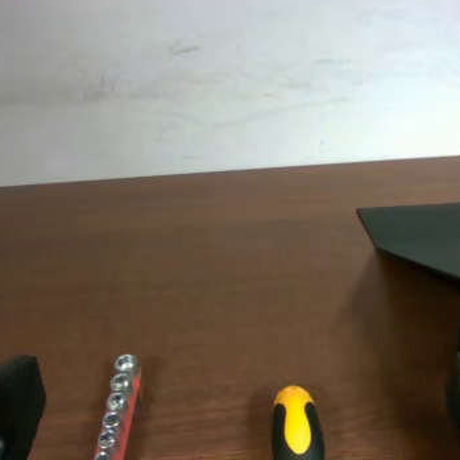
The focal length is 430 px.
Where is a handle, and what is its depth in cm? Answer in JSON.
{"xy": [297, 434], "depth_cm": 22.9}
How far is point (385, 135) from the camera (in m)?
0.60
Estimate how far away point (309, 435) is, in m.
0.23
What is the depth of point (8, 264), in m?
0.43
